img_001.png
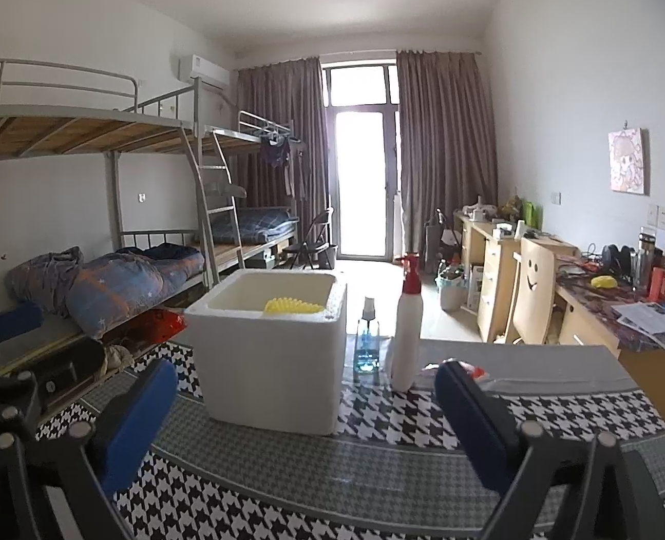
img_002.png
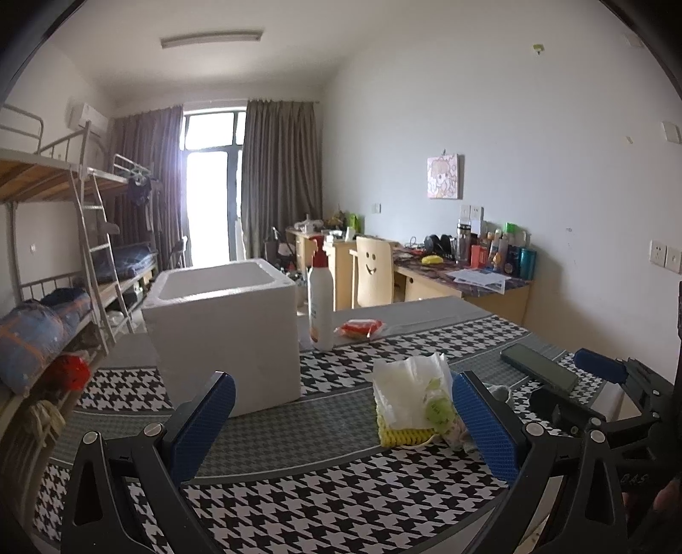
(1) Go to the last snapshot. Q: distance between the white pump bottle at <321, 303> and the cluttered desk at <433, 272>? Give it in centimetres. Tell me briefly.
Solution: Around 77 cm, point to point.
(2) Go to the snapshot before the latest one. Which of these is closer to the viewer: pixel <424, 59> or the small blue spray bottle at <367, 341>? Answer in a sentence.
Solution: That would be the small blue spray bottle at <367, 341>.
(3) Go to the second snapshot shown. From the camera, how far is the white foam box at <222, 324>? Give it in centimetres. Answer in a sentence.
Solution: That's 25 cm.
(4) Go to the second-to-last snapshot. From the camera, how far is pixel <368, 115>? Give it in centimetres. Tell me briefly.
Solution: Somewhere near 369 cm.
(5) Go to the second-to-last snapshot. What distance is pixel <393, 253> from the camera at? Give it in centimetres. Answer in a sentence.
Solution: It's 404 cm away.
